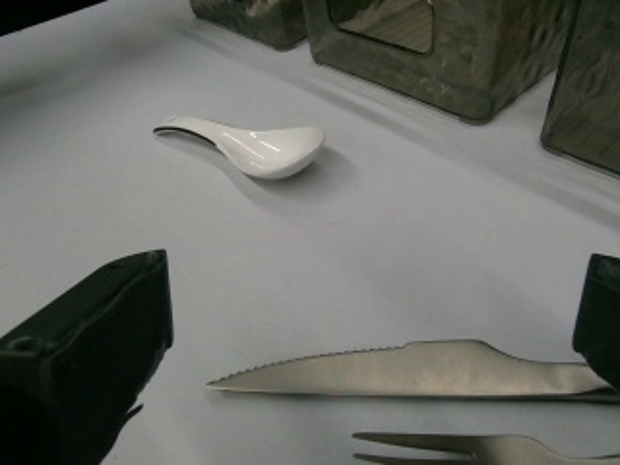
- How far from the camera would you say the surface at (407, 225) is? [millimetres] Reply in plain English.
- The estimated depth of the surface at (407, 225) from the camera is 189 mm.
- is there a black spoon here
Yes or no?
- no
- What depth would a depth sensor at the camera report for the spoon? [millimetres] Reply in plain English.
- The spoon lies at roughly 234 mm from the camera.
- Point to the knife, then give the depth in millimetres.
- (413, 371), 143 mm
